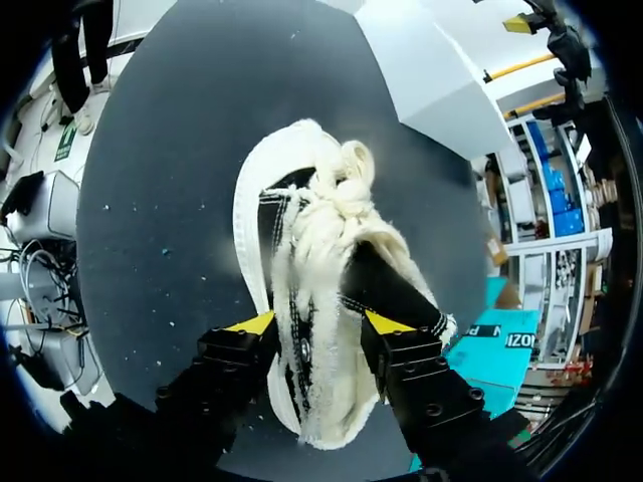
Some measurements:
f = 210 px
The spot at (258, 112) or the spot at (275, 392): which one is nearer the camera? The spot at (275, 392).
Let me know whether the spot at (223, 225) is farther from the camera than 98 mm. Answer yes or no. Yes.
How much distance separates the camera from the spot at (218, 284)? Roughly 139 mm.
Distance of the spot at (201, 281) from the lens? Roughly 132 mm.
